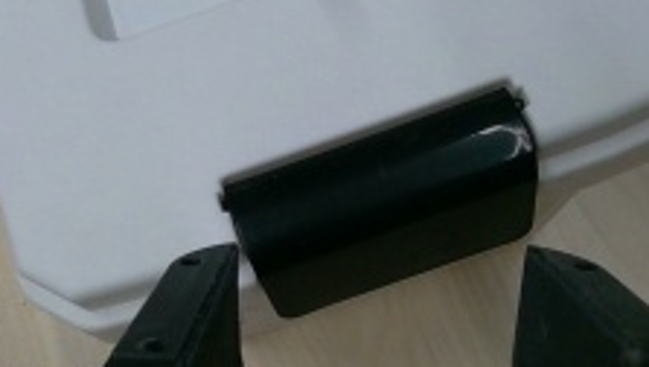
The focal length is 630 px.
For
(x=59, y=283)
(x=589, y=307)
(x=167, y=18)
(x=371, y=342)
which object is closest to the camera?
(x=589, y=307)

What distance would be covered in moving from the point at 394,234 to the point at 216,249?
0.049 meters

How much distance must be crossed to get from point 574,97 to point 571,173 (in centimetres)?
1.8

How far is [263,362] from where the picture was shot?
0.270 meters

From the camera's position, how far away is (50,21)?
0.526 feet

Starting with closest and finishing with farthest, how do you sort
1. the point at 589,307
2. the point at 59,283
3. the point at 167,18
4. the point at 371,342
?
1. the point at 589,307
2. the point at 59,283
3. the point at 167,18
4. the point at 371,342

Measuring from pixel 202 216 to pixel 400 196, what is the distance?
4.4 centimetres

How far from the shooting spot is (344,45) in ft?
0.495

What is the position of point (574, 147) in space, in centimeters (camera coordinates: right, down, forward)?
(5.7, -0.8, 14.6)

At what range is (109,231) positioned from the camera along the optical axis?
140 mm

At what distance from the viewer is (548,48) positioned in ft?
0.480

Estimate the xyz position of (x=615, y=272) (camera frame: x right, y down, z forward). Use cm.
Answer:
(12.6, 3.9, 27.2)

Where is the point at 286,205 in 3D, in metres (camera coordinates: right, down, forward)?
(-0.008, 0.005, 0.139)

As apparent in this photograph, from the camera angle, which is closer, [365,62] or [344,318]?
[365,62]

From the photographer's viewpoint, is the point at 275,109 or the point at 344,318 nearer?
the point at 275,109

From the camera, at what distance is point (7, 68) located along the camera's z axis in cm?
15.6

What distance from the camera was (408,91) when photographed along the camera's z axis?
0.145 meters

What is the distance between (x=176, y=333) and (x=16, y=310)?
9.87 inches

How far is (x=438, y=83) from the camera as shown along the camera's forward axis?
14.6cm

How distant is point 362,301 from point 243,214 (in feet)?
0.489

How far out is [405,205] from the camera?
140 mm

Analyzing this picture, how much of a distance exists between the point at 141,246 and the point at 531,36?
10.0 cm

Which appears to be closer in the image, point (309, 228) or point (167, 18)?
point (309, 228)
